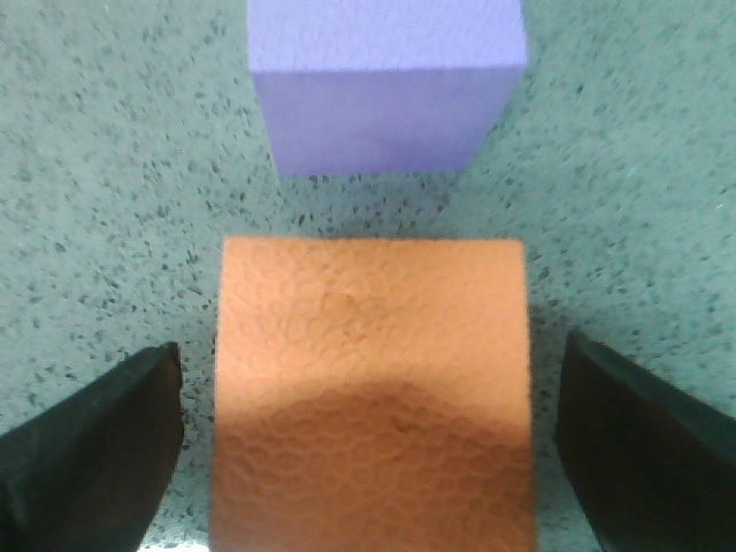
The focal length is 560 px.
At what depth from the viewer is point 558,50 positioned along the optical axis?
0.195 m

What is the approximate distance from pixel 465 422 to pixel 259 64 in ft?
0.279

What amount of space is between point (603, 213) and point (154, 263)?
5.58 inches

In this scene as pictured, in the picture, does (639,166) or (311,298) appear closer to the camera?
(311,298)

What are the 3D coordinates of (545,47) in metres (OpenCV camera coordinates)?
(0.061, -0.070, 0.195)

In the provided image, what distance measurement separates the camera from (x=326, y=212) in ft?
0.585

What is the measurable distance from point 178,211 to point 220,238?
0.052ft

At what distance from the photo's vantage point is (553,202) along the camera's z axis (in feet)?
0.598

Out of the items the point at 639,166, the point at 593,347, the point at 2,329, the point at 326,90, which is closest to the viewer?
the point at 593,347

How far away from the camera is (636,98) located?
0.192 meters

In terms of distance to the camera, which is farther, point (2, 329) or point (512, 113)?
point (512, 113)

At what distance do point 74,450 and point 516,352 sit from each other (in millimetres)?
76

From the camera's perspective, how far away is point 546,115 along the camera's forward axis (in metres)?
0.189

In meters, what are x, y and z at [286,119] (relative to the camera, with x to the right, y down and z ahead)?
(-0.021, -0.033, 0.142)

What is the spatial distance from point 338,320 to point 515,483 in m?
0.044

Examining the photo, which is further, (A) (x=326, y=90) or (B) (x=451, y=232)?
(B) (x=451, y=232)

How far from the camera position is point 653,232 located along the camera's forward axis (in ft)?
0.594

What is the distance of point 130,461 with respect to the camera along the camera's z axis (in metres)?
0.084

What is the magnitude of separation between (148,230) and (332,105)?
0.077 meters

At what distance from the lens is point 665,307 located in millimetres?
176

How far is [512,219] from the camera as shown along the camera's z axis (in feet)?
0.592

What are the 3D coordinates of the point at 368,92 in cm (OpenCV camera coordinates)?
(0.0, -3.7, 13.1)

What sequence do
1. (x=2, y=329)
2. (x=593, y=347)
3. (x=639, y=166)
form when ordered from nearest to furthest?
(x=593, y=347), (x=2, y=329), (x=639, y=166)
